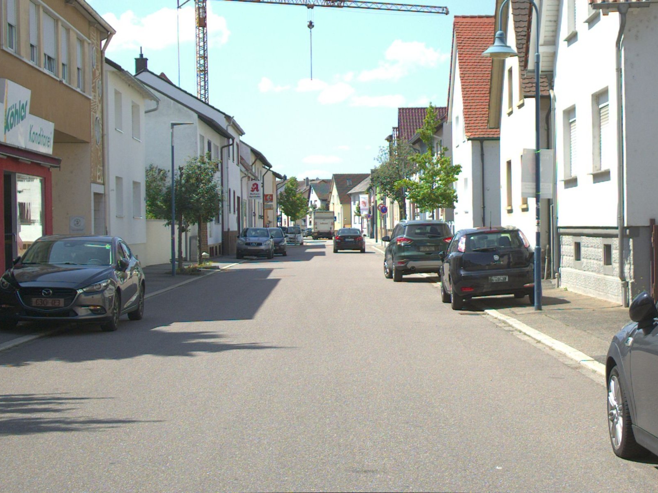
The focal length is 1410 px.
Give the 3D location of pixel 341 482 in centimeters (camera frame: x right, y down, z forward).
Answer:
(7, 139, 834)

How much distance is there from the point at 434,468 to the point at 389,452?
71 cm

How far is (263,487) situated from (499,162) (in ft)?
151

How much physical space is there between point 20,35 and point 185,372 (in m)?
17.2

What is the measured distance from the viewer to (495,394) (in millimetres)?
12685

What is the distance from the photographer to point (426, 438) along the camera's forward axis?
396 inches

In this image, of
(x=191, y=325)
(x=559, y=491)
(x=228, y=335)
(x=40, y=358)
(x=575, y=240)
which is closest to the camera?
(x=559, y=491)

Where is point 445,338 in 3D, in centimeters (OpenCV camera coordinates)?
(158, 124, 1908)

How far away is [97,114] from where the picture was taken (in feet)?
130

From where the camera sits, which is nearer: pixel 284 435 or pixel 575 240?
pixel 284 435

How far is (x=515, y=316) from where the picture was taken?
23249mm

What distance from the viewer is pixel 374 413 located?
1138 cm

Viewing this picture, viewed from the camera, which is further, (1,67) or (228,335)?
(1,67)

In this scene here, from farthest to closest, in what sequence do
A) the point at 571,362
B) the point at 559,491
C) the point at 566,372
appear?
the point at 571,362 → the point at 566,372 → the point at 559,491

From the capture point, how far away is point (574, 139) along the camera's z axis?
30301 mm

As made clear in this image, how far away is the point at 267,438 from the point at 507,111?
114ft

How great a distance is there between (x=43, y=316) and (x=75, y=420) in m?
9.86

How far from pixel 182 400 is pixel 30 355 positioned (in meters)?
5.75

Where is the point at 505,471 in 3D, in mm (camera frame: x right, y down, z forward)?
(1093, 1383, 8721)

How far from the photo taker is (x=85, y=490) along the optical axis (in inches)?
317

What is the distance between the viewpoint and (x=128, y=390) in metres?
13.2

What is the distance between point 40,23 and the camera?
1263 inches

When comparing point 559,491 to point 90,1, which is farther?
point 90,1
